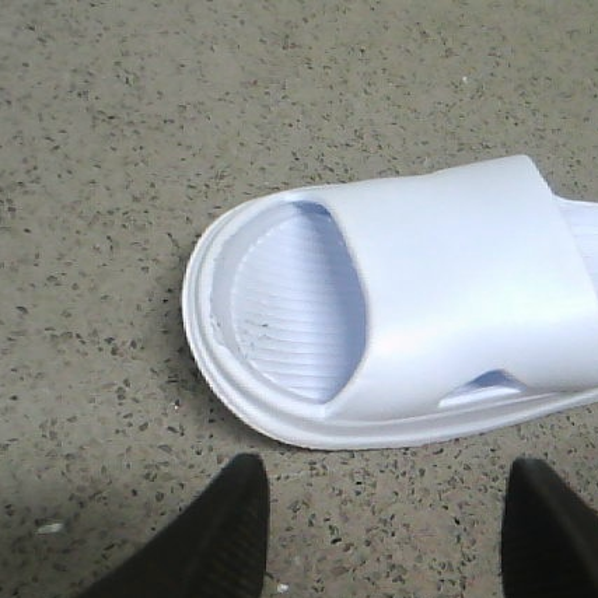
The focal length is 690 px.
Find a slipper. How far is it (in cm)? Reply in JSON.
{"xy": [455, 301], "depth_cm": 20.9}
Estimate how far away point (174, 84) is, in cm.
27.2
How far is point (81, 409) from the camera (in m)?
0.199
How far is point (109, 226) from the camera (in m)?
0.231
